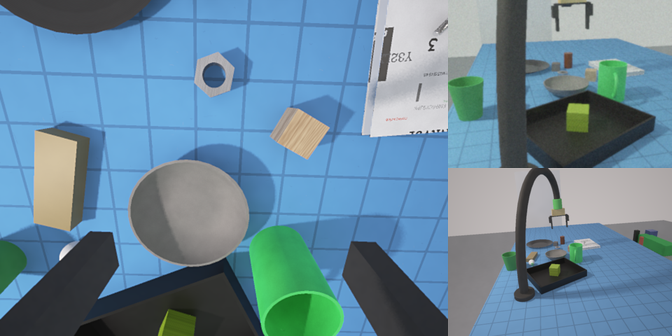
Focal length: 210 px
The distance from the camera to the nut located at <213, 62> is 21.6 cm.
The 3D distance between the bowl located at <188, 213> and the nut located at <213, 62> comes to 18.7 cm.
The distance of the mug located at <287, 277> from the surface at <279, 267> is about 1.6 cm.
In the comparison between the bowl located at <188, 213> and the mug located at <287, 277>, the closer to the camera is the mug.
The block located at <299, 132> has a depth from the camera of 21.8 cm.
